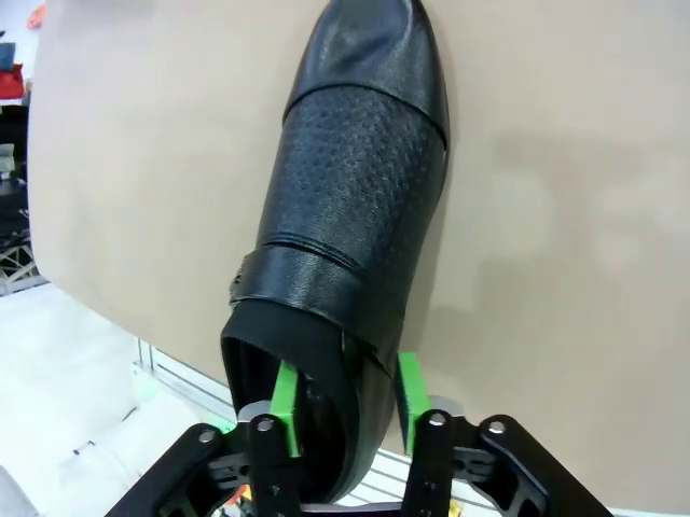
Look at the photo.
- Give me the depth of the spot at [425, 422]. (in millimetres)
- 101 millimeters.
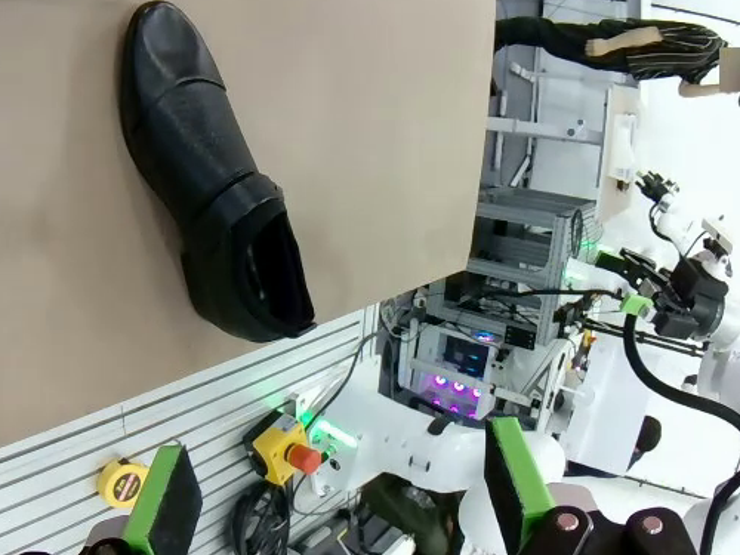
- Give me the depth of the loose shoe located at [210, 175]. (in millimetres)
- 349 millimeters.
